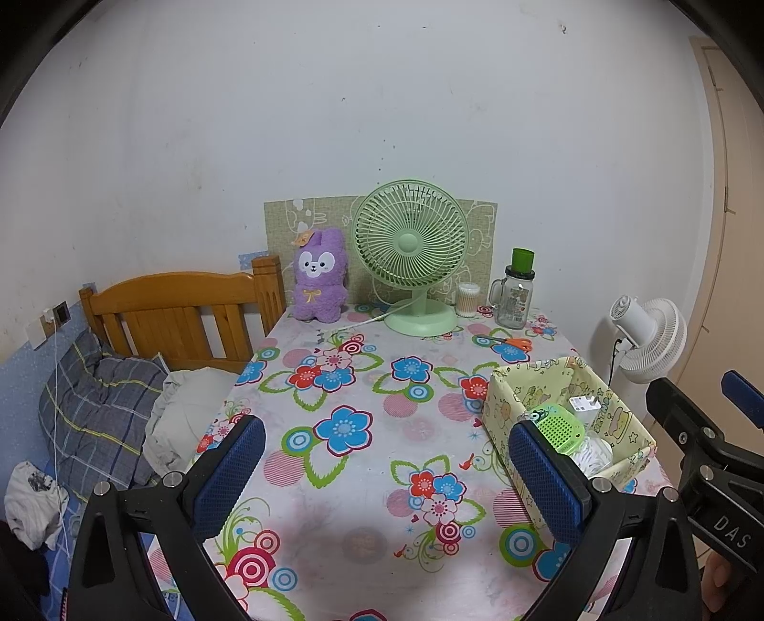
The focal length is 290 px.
[request] From the camera's spot, on which side of the green perforated gadget seen at (556, 425) should I tell someone to look for the green desk fan seen at (413, 258), left or right?
[reply] left
[request] If I push the pale yellow cartoon-print box seen at (501, 396) from its right side, will it move away from the centre or toward the centre of the photo?
[reply] toward the centre
[request] Cutting away the image from the top down, is the cotton swab jar seen at (467, 300) gone before the white charger plug seen at (583, 403)?
[reply] yes
[request] If you stood opposite the camera facing the lens, which side is the green perforated gadget seen at (556, 425) on, right or left?
[reply] left
[request] Suppose you stand behind the camera facing the same way. Which shoulder, right or left, is the white charger plug seen at (583, 403) farther from?
[reply] left
[request] Would shifting the green desk fan seen at (413, 258) a little to the right in the picture bring it closer to the white charger plug seen at (583, 403) there?
[reply] yes
